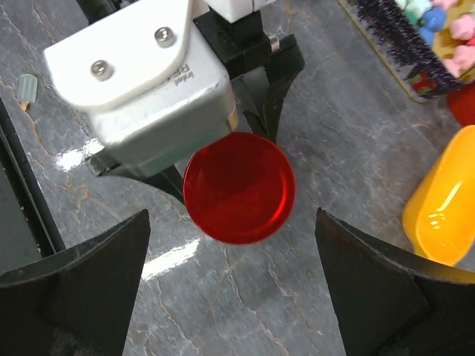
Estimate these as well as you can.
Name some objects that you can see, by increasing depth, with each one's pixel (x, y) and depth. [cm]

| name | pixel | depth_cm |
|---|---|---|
| red plastic object | [240, 188] | 15.9 |
| patterned rectangular box | [419, 70] | 26.2 |
| yellow plastic container | [439, 219] | 27.0 |
| blue ball | [434, 20] | 28.0 |
| blue ball | [427, 35] | 28.1 |

